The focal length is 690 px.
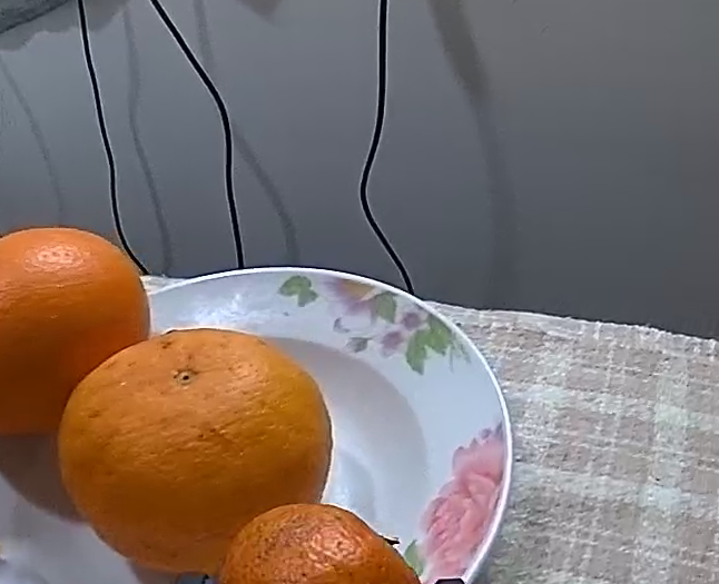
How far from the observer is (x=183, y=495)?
0.150 metres

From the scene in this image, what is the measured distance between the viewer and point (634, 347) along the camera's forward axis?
0.252 m

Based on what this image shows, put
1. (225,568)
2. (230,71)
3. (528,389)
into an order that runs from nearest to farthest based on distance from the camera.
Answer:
(225,568) → (528,389) → (230,71)

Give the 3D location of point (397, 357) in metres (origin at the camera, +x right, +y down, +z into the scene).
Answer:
(0.013, 0.021, 0.225)

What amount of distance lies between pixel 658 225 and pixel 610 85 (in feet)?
0.320

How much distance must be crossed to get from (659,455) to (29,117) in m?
0.555

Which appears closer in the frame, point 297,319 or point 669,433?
point 669,433

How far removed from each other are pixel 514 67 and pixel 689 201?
136 mm

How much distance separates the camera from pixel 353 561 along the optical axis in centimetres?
10.2

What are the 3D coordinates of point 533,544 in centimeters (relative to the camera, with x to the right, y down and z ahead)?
(5.3, 7.3, 18.8)

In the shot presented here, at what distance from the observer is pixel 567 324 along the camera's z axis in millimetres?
274

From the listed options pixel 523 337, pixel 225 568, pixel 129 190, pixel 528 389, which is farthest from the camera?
pixel 129 190

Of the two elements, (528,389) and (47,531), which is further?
(528,389)

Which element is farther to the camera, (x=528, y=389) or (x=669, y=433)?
(x=528, y=389)

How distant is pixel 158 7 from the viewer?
447 millimetres

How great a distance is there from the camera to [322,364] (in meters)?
0.238

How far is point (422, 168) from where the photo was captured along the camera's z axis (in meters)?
0.459

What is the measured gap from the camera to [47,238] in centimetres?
19.6

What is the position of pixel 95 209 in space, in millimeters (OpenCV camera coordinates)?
(-234, -80, 582)

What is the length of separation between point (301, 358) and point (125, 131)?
1.189ft

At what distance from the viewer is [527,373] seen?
249 millimetres

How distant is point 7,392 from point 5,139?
1.593 feet

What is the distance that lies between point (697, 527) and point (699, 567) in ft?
0.049
